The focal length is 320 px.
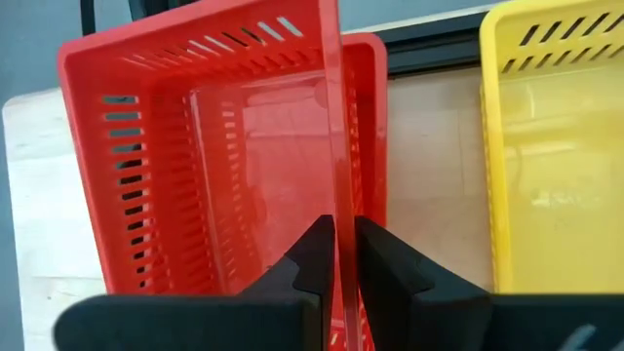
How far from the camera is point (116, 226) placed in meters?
0.142

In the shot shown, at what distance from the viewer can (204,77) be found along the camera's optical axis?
6.27 inches

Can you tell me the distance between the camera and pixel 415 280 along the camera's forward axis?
0.204 feet

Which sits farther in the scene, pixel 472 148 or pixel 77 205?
pixel 77 205

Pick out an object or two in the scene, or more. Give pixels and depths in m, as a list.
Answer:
- red basket (224, 167): 0.178 m

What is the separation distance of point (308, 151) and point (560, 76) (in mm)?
126

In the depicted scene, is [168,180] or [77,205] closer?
[168,180]

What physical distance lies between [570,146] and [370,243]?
0.131 meters

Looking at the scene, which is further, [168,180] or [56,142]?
[56,142]

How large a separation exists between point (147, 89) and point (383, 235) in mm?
136

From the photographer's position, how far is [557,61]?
0.470ft

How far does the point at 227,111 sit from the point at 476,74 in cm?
13.1

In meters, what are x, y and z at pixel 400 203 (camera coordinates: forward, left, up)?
(0.171, -0.046, -0.013)

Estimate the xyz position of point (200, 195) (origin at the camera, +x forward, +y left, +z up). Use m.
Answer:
(0.183, 0.066, -0.010)

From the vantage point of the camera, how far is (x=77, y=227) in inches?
9.07

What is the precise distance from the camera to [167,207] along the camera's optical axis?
16.5 centimetres

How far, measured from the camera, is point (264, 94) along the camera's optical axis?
0.163 metres

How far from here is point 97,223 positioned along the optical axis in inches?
5.33
